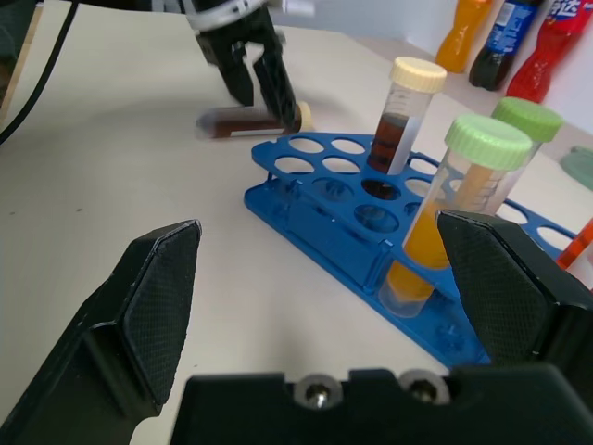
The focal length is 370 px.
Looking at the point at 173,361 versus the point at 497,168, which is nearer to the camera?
the point at 173,361

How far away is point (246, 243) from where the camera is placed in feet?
0.81

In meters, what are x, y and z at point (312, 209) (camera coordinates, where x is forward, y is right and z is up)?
(0.231, 0.012, 0.007)

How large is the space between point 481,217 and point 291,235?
17.4cm

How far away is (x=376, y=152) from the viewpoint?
262 mm

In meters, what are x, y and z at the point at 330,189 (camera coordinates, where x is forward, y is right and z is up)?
(0.242, 0.025, 0.020)

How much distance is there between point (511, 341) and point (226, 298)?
0.527 ft

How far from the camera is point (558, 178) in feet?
1.44

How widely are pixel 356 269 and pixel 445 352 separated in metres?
0.07

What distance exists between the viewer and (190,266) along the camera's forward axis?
0.304 feet

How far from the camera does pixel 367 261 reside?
0.705ft

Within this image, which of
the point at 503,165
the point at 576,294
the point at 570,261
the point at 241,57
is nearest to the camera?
the point at 576,294

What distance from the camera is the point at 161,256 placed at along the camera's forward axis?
7.5cm

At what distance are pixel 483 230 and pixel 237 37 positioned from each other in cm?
28.1

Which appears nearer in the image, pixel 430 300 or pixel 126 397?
pixel 126 397

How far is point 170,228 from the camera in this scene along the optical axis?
0.290 ft

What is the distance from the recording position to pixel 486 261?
77 mm

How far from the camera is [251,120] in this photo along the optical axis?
1.123 feet

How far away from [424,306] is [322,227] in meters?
0.08

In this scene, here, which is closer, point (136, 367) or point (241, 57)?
point (136, 367)

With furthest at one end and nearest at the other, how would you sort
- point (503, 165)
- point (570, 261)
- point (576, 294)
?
1. point (570, 261)
2. point (503, 165)
3. point (576, 294)

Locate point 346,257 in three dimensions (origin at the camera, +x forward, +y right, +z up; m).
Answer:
(0.225, 0.033, -0.023)

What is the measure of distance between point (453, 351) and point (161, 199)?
0.21 m
